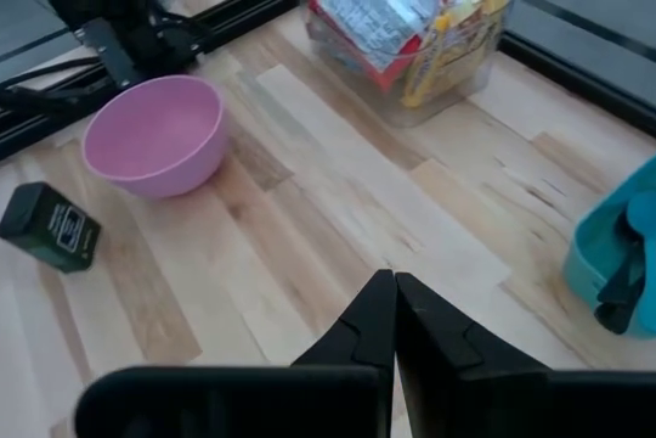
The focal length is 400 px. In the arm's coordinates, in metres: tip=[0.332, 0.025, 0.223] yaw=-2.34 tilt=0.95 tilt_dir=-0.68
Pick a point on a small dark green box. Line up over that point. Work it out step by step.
Small dark green box: pixel (46, 225)
Where the gripper would land: (412, 413)
Error right in the image: about -0.325 m
Error up in the image: about 0.152 m
Image right, in the arm's axes = (cos(yaw), sin(yaw)) = (cos(-2.34), sin(-2.34)) = (-0.696, -0.718)
Image up, in the arm's axes = (-sin(yaw), cos(yaw)) = (0.718, -0.696)
Move = error right * image right + error up * image up = -0.325 * (-0.696, -0.718) + 0.152 * (0.718, -0.696) = (0.335, 0.128) m
Target = tip + move = (0.332, 0.025) + (0.335, 0.128) = (0.667, 0.153) m
Distance to move = sqrt(0.335^2 + 0.128^2) = 0.359 m
Lined up before the move (within 0.02 m)? 0.359 >= 0.02, so no
